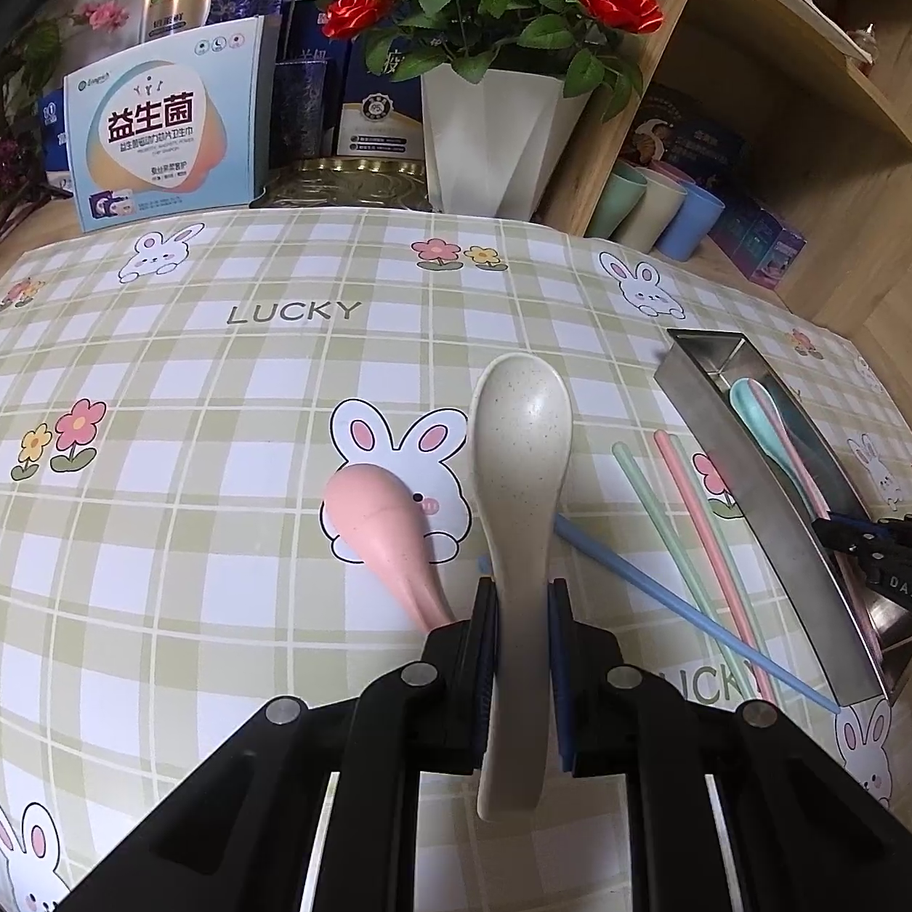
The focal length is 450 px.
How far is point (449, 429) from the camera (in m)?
0.237
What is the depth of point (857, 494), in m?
0.253
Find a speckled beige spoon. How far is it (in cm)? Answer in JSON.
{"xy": [519, 457], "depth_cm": 14.1}
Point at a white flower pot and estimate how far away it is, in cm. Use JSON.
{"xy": [493, 138], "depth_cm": 32.3}
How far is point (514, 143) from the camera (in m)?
0.329
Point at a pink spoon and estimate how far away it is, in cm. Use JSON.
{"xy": [377, 526], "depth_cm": 18.1}
